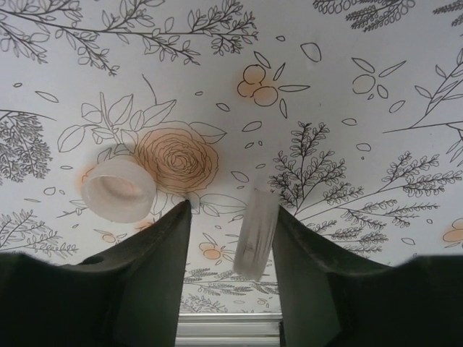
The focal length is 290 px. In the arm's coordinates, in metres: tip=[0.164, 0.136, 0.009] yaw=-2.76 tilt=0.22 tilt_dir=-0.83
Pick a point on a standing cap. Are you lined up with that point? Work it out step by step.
Standing cap: pixel (255, 231)
Going straight down, the gripper lands at: (229, 206)
Gap right in the image ≈ 0.014 m
Gap up in the image ≈ 0.002 m
Image right, in the arm's axes = (cos(yaw), sin(yaw)) = (cos(-2.76), sin(-2.76)) = (-0.928, -0.372)
Image up, in the arm's axes = (-sin(yaw), cos(yaw)) = (0.372, -0.928)
Move = gap right × image right + gap up × image up = 0.014 × (-0.928, -0.372) + 0.002 × (0.372, -0.928) = (-0.012, -0.007) m
Goal = tip + move = (0.164, 0.136) + (-0.012, -0.007) = (0.152, 0.129) m
Distance to move = √((-0.012)² + (-0.007)²) = 0.014 m
Lined up (within 0.02 m)? 0.014 < 0.02, so yes
